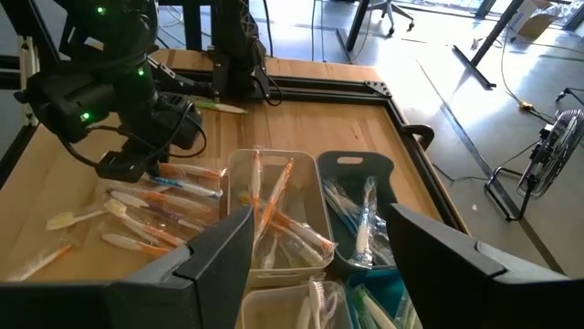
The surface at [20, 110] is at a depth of 0.52 m.
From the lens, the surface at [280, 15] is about 2.89 m away.
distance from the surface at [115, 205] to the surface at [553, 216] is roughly 2.31 m
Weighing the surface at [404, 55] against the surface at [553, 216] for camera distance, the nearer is the surface at [553, 216].
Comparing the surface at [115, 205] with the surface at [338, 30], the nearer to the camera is the surface at [115, 205].
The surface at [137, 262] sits 0.40 m from the camera.
